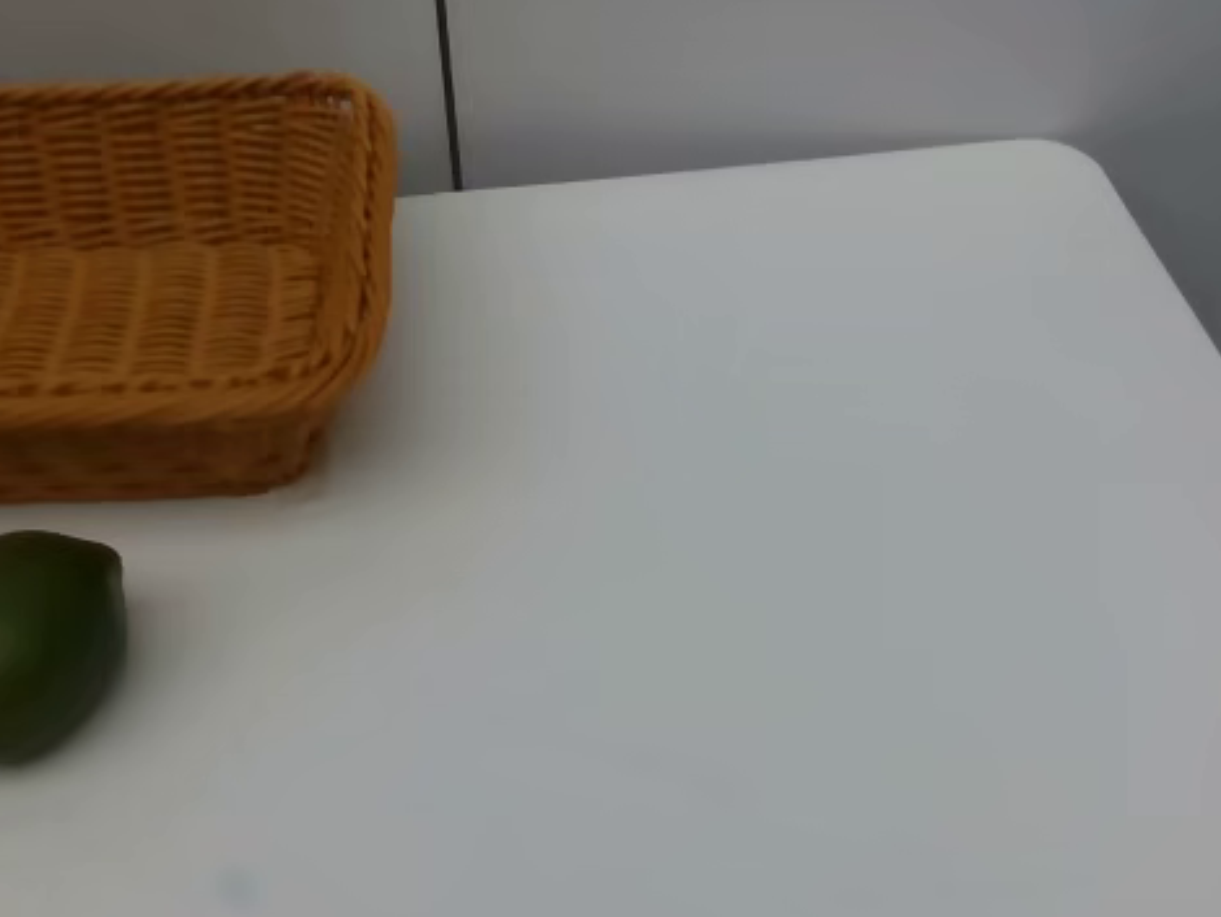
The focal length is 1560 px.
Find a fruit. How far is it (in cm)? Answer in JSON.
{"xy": [9, 640], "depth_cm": 44.4}
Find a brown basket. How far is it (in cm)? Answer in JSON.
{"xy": [84, 289], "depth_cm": 62.9}
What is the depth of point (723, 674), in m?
0.488
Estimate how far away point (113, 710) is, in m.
0.485
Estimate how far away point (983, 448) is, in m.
0.557
